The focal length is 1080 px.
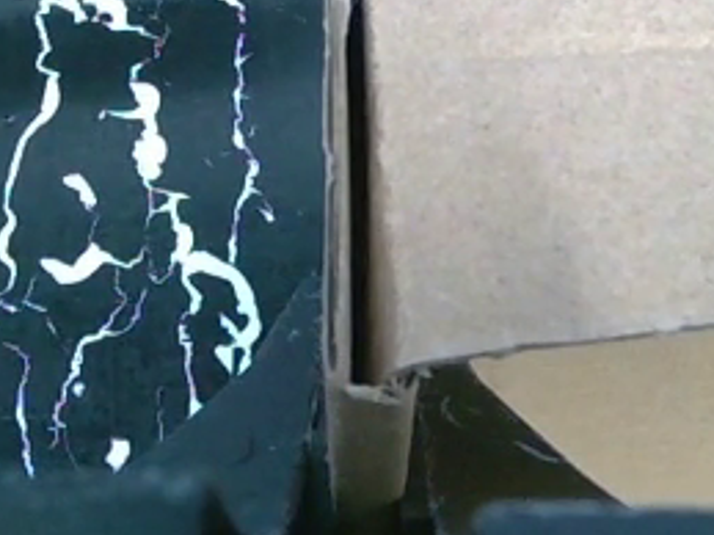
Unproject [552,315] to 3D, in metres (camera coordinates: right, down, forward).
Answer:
(0.013, 0.003, 0.072)

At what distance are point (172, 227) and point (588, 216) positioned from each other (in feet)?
0.67

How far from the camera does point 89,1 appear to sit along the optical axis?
0.29 m

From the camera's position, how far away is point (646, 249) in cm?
7.4

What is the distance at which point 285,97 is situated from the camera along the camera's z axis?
11.21 inches

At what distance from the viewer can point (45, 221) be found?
10.69 inches

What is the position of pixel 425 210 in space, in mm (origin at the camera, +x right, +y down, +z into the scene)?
(5, -4, 76)

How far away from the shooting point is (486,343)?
7.1cm

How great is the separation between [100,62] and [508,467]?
0.768ft

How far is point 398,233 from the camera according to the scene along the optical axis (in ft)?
0.25

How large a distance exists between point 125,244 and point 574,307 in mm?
211

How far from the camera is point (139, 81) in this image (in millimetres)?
285

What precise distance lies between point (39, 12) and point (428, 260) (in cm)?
24.7

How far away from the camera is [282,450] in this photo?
0.255 feet

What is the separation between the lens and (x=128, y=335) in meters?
0.26

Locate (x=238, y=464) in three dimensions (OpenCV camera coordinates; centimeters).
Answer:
(-0.8, 1.4, 7.8)

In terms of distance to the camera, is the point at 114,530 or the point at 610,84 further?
the point at 610,84

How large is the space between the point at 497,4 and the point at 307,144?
193 mm
